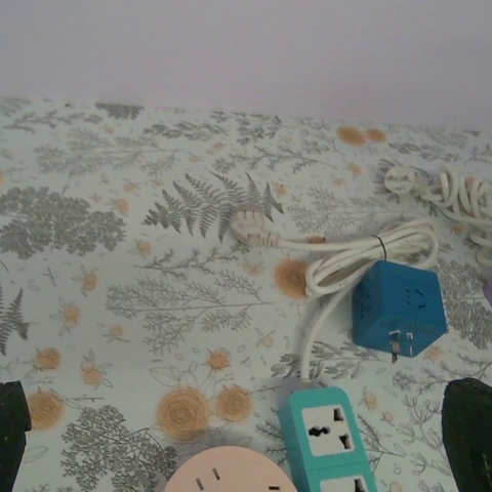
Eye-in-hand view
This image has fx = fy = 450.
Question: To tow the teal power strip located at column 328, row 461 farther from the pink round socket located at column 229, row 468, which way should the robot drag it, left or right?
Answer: Right.

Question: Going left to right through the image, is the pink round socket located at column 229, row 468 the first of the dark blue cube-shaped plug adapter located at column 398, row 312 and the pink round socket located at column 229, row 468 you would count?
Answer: Yes.

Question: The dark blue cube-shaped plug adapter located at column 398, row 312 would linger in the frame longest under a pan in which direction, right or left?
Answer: Right.

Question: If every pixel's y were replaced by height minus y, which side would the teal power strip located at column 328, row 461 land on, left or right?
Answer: Right.

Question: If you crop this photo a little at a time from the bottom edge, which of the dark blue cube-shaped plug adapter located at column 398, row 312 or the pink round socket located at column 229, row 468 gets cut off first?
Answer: The pink round socket.

